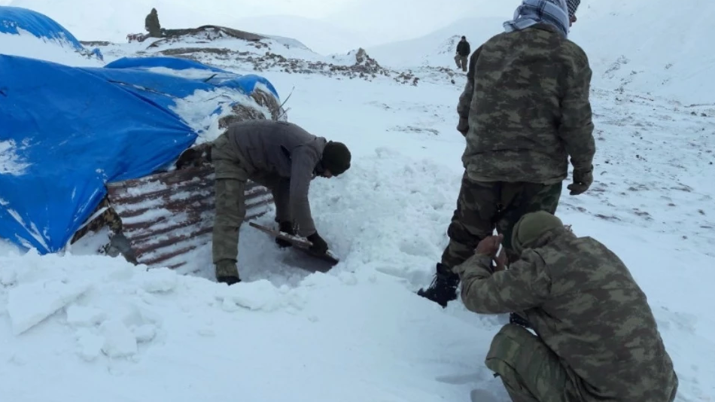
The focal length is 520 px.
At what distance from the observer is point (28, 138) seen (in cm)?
370

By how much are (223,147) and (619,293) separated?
2801 millimetres

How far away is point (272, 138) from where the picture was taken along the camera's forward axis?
3654mm

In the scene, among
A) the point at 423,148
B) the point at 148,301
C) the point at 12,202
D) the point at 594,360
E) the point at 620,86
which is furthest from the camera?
the point at 620,86

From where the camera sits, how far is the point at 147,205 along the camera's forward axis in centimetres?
379

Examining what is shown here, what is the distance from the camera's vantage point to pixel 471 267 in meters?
2.34

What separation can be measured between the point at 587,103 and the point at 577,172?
0.37 m

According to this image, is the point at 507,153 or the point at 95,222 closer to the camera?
the point at 507,153

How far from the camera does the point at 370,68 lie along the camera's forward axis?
15.6 metres

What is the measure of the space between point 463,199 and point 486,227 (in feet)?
0.64

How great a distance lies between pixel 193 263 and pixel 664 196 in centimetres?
527

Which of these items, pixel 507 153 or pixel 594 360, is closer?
pixel 594 360

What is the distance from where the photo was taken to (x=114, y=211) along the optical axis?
3745 mm

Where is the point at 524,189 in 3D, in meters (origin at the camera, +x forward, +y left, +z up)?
(2.61, -0.86, 0.06)

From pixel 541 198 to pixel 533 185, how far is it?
9cm

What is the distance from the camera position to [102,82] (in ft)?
13.3

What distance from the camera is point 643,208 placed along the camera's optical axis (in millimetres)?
5421

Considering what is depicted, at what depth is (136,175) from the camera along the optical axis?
3.84 m

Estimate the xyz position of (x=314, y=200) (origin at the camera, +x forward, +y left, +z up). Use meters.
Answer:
(4.60, 0.37, 0.01)

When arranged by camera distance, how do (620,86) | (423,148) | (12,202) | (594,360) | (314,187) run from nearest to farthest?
(594,360)
(12,202)
(314,187)
(423,148)
(620,86)

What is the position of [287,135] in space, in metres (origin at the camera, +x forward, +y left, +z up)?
(3.62, 0.48, 0.46)

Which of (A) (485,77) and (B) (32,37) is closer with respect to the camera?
(A) (485,77)

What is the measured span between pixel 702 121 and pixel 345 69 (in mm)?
8818
